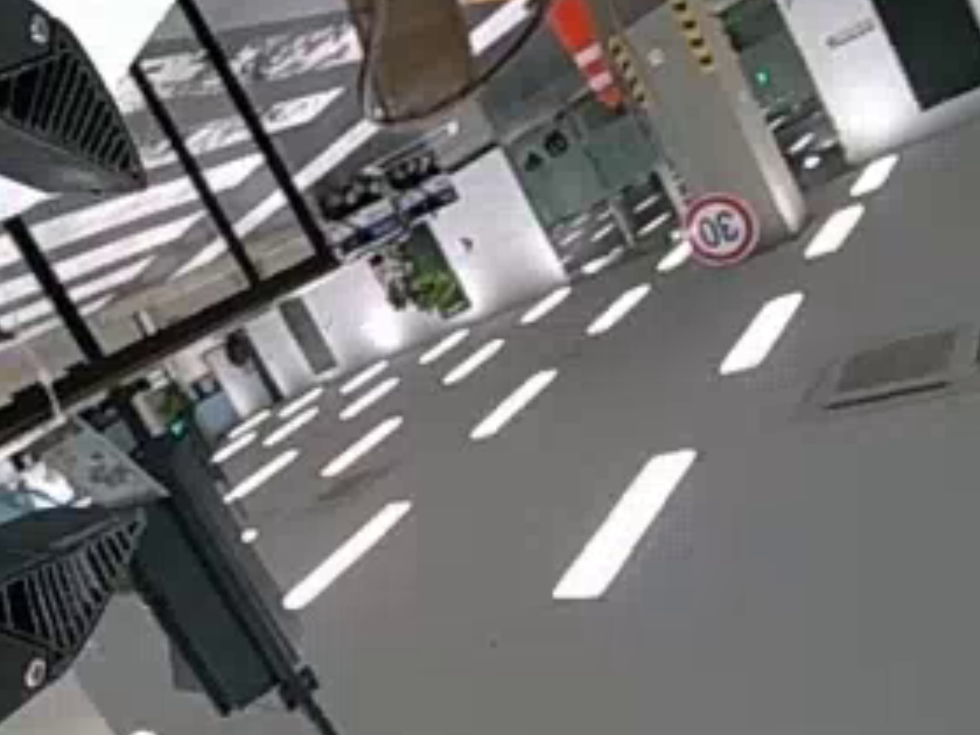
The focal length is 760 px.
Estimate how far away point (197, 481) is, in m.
1.996
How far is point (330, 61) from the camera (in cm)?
370.6
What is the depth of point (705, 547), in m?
3.272
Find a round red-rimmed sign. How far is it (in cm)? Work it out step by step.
Location: (722, 215)
Opposite edges: (687, 229), (757, 229)
Apparent size = 757 - 687 = 70 px
Real size ≈ 40.3 cm
Depth = focal length · real size / apparent size = 760 · 40.3 / 70 = 437.5 cm
